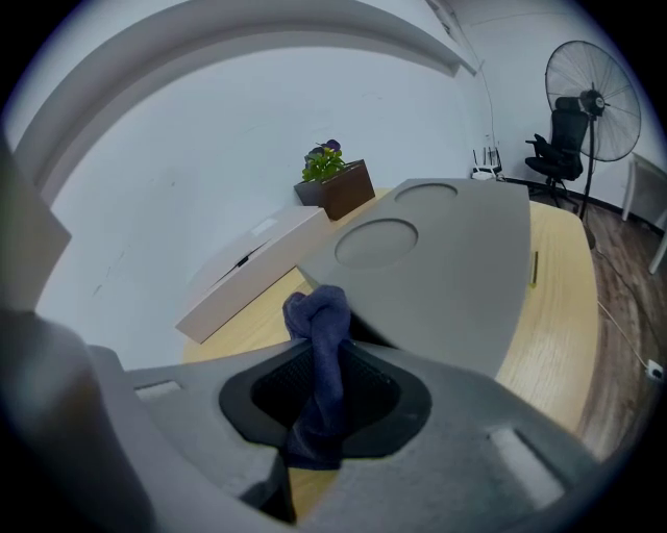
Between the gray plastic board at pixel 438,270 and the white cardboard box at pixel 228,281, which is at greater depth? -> the white cardboard box
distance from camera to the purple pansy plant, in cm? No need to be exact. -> 31 centimeters
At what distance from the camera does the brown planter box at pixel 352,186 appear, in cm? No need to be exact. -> 33 centimeters
